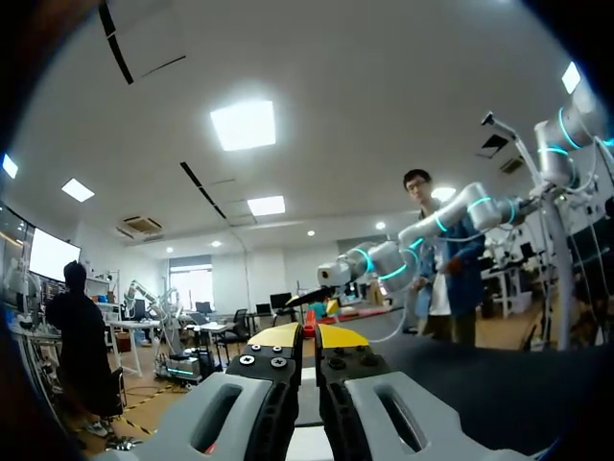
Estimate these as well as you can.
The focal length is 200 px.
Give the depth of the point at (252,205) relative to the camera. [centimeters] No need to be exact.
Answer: Approx. 330 centimeters.
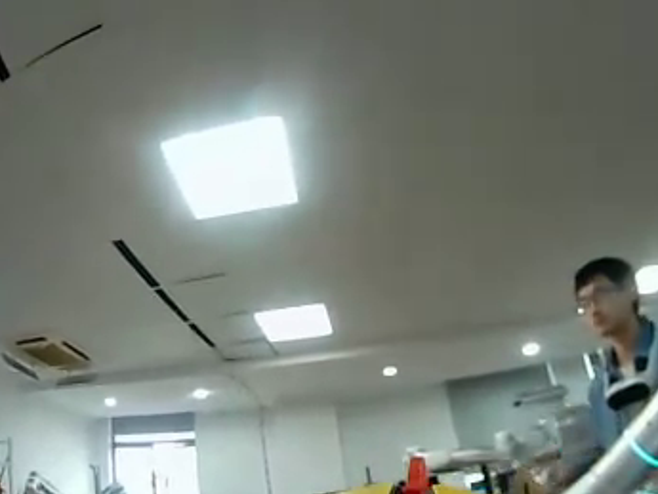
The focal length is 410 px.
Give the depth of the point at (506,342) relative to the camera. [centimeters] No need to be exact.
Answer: Approx. 420 centimeters.
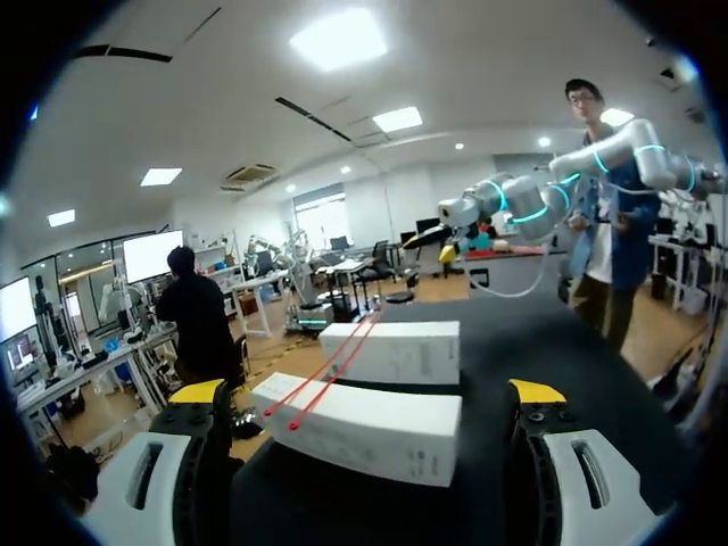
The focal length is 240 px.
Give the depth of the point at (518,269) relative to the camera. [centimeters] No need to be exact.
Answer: Approx. 162 centimeters.
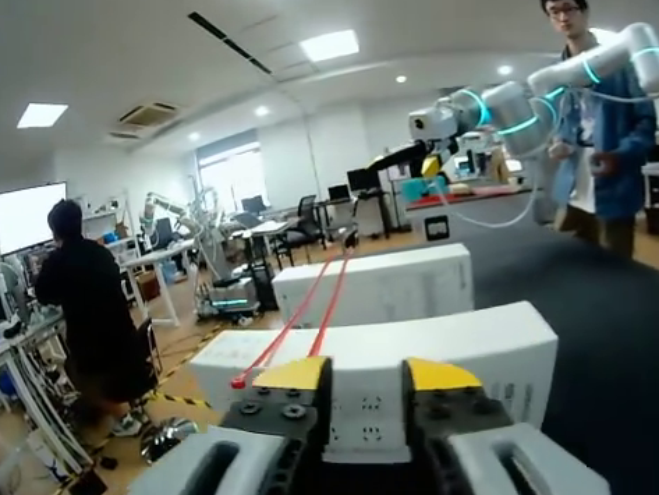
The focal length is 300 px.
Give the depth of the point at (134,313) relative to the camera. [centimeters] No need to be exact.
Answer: Approx. 338 centimeters.
